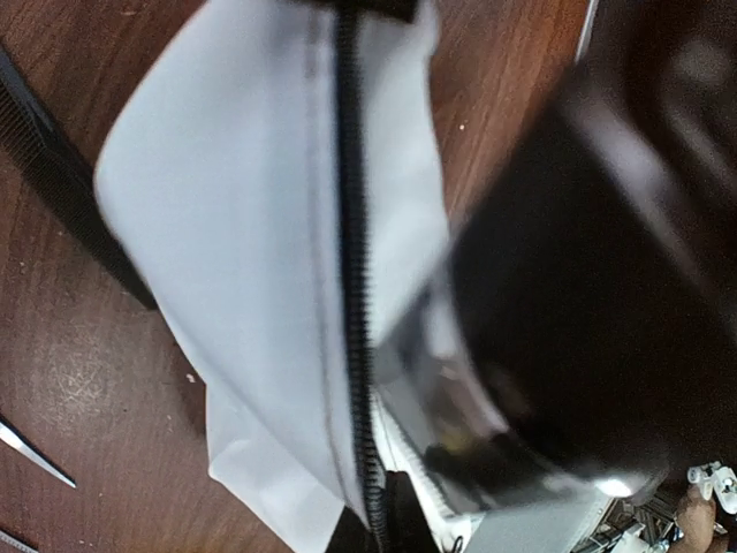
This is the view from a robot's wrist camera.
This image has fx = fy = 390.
The estimated distance from the surface at [63, 107] to the surface at [153, 393] is 0.13 meters.
The surface at [196, 280] is at a depth of 0.14 meters.
The scene depth at the surface at [71, 389] is 0.13 meters.
